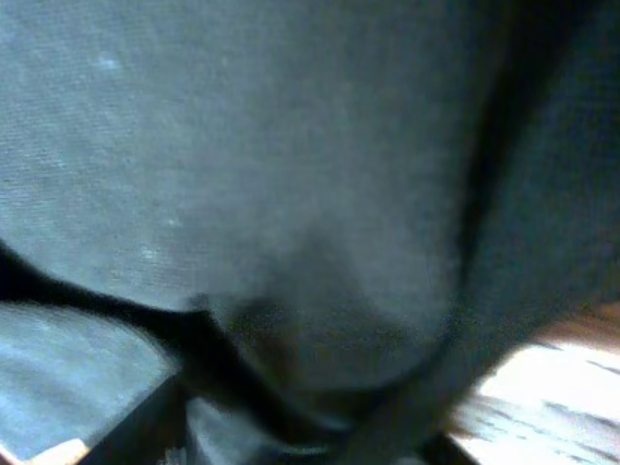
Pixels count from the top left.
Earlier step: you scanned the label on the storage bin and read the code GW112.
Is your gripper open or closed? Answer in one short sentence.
I can't tell, because the gripper's fingers aren't clearly visible in this photo.

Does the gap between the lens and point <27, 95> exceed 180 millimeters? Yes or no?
no

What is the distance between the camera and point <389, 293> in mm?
approx. 67 millimeters

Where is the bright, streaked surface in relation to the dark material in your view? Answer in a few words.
Below and to the right of it

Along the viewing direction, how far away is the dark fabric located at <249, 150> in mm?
approx. 63 millimeters

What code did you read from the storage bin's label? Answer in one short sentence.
The code on the storage bin's label was GW112.

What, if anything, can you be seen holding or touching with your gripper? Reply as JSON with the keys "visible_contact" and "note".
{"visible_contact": null, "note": "The view is too close and blurry to tell what the gripper is holding or touching."}

